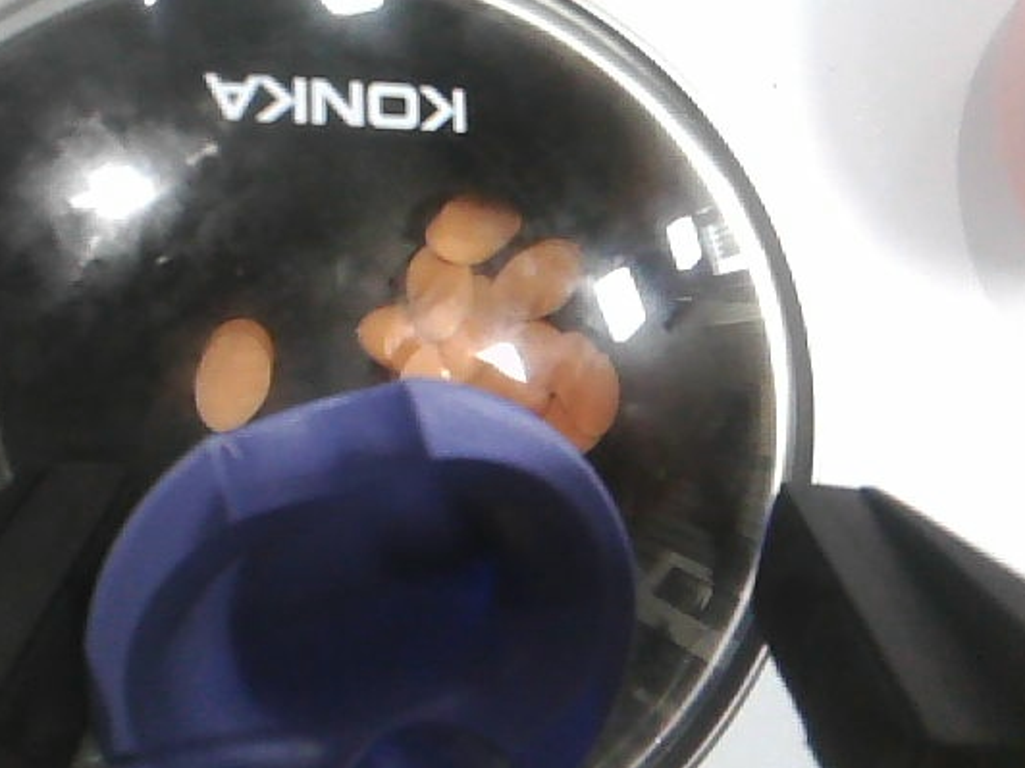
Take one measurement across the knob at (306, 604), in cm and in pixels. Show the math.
Real size: about 5.6 cm
Edge pixels: (93, 604), (634, 604)
Apparent size = 634 - 93 = 541 px
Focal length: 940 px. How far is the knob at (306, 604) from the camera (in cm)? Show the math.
Depth = focal length * real size / apparent size = 940 * 5.6 / 541 = 9.7 cm
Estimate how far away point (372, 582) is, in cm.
9.4
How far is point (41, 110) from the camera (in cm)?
17.5
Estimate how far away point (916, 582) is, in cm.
8.7
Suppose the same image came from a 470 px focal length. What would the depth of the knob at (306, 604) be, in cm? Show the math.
Depth = focal length * real size / apparent size = 470 * 5.6 / 541 = 4.9 cm
